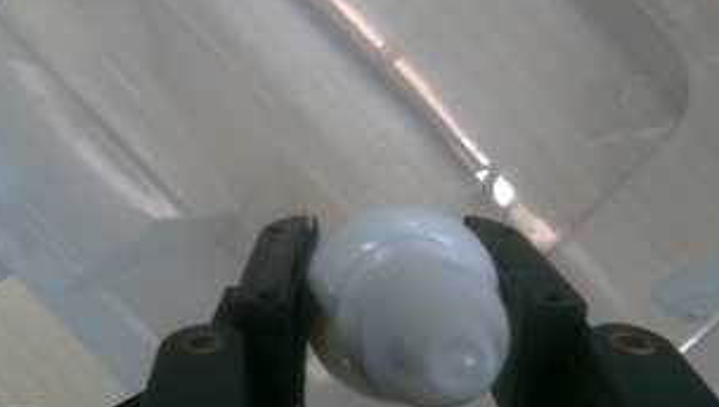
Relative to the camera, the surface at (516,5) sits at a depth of 19.4 cm.
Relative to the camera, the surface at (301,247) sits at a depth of 9.6 cm.
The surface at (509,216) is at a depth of 19.7 cm.
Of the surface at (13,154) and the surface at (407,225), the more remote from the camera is the surface at (13,154).
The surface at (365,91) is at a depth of 19.4 cm.
